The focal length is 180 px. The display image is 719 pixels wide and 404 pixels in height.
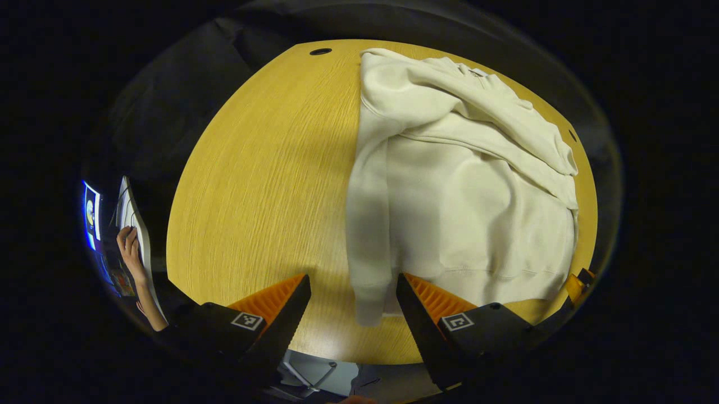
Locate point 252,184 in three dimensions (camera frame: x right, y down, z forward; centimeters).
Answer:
(-10.9, -2.6, 16.1)

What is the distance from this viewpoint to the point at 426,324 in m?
0.07

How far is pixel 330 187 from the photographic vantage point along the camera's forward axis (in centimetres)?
15.9

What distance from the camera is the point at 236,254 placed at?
0.498ft

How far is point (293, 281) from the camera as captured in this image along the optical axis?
0.12 m

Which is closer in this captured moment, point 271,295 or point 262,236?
point 271,295

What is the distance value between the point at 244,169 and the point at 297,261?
123 mm

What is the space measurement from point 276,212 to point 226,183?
8.0 cm

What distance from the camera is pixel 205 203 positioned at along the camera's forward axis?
16.0 centimetres

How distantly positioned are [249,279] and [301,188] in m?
0.12

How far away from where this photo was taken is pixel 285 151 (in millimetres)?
165

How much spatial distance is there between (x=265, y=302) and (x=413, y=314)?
96mm

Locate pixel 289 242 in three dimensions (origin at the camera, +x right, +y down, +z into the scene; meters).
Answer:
(-0.063, 0.037, 0.153)

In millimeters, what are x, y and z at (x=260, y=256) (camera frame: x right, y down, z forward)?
(-96, 56, 152)

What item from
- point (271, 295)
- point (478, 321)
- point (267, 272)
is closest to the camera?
point (478, 321)

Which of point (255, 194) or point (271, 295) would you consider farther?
point (255, 194)

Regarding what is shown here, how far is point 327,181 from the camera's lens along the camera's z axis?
0.524 feet

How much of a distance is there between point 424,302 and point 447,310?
0.02 metres

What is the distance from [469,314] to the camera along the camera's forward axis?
62mm

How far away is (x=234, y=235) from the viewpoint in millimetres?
155

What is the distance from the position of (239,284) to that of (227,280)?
0.059 feet

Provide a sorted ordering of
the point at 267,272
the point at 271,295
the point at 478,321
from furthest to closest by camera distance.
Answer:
the point at 267,272 > the point at 271,295 > the point at 478,321
